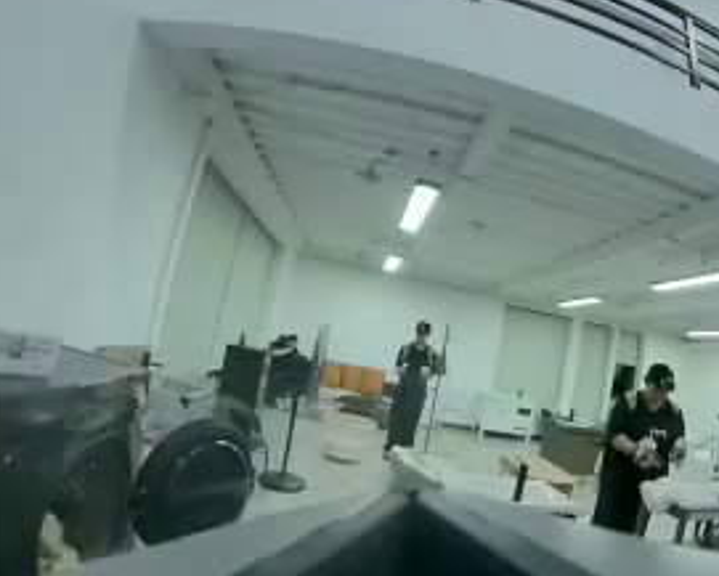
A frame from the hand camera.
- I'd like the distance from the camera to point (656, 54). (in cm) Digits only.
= 186.9
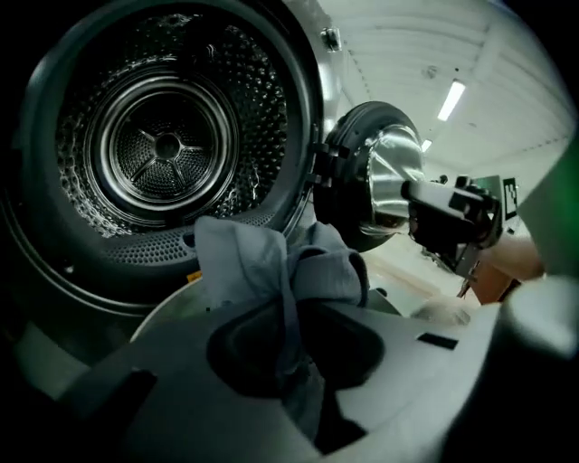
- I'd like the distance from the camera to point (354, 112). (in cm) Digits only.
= 22.5
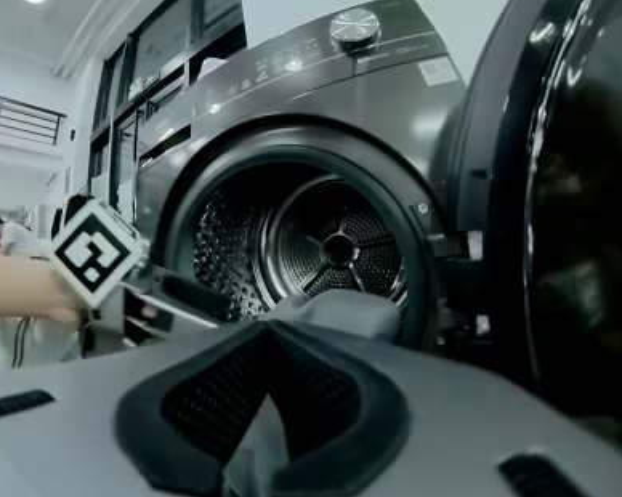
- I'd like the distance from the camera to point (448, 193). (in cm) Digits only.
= 20.2
